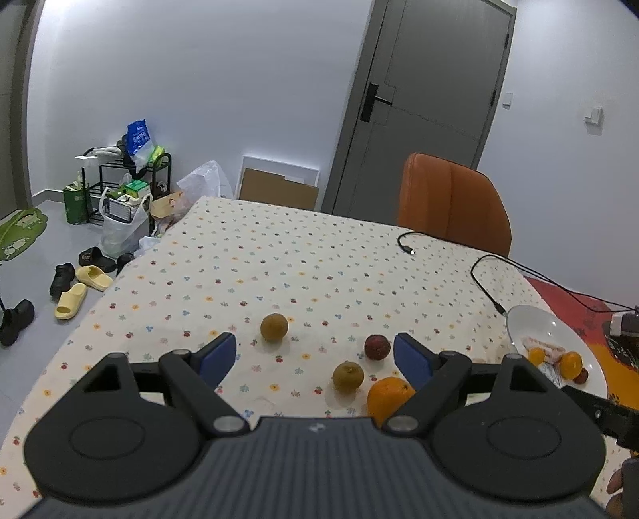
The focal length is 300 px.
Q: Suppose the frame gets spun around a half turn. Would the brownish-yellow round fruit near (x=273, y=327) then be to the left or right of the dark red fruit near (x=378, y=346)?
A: Right
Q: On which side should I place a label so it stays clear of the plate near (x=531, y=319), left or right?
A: Left
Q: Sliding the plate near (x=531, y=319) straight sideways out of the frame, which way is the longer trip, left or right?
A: Left
